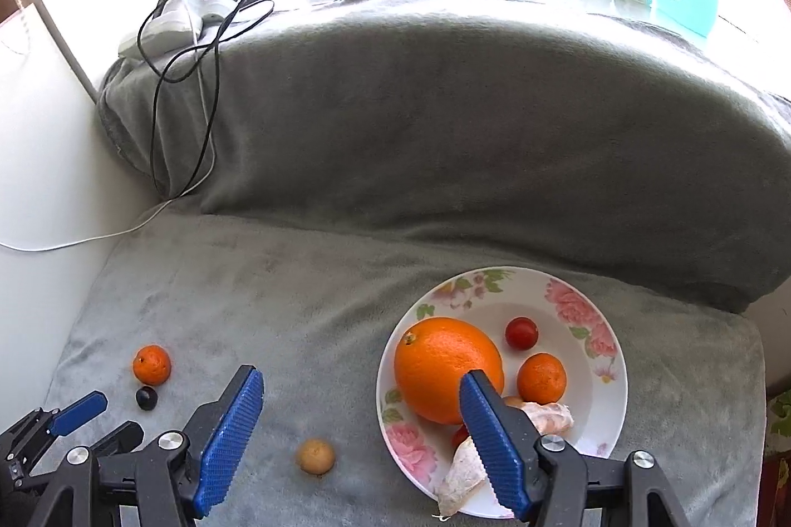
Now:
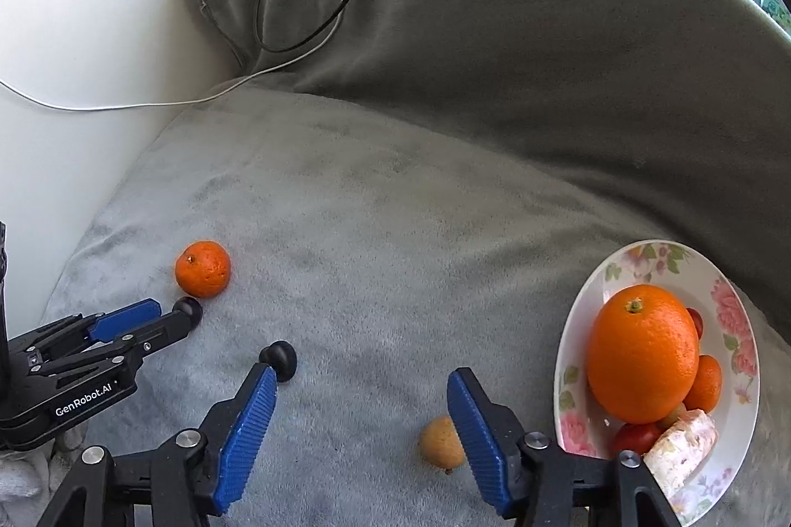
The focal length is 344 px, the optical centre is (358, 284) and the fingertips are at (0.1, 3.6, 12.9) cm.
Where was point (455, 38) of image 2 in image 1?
[289, 155]
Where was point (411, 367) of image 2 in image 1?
[289, 410]
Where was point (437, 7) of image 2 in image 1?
[270, 135]
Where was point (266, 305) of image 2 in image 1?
[195, 384]
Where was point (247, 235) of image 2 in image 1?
[178, 336]
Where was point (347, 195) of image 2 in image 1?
[237, 296]
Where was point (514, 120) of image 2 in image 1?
[357, 202]
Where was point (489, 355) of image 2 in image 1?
[342, 392]
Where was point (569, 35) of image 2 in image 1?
[363, 129]
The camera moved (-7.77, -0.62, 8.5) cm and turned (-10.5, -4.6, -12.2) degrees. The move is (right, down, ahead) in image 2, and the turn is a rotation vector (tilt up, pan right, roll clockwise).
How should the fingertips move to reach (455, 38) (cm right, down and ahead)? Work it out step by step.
Match in image 1: (289, 155)
Lens distortion: too large to triangulate
Estimated depth ≈ 19.0 cm
Right of the camera ≈ 6.8 cm
Down from the camera ≈ -17.4 cm
Offset = (right, down, depth) − fingertips = (6.8, -17.4, 19.0) − (0.1, 3.6, 12.9) = (6.7, -21.0, 6.1) cm
Would the fingertips close on that exact spot? no
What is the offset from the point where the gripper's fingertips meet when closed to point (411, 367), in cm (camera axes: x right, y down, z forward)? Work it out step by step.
Match in image 1: (289, 410)
Lens distortion: too large to triangulate
Estimated depth ≈ 18.5 cm
Right of the camera = (x − centre x) × depth / focal length = (411 − 358) × 18.5 / 344 = 2.9 cm
Down from the camera = (y − centre y) × depth / focal length = (367 − 284) × 18.5 / 344 = 4.5 cm
Offset = (right, down, depth) − fingertips = (2.9, 4.5, 18.5) − (0.1, 3.6, 12.9) = (2.8, 0.9, 5.6) cm
Would the fingertips close on that exact spot? no
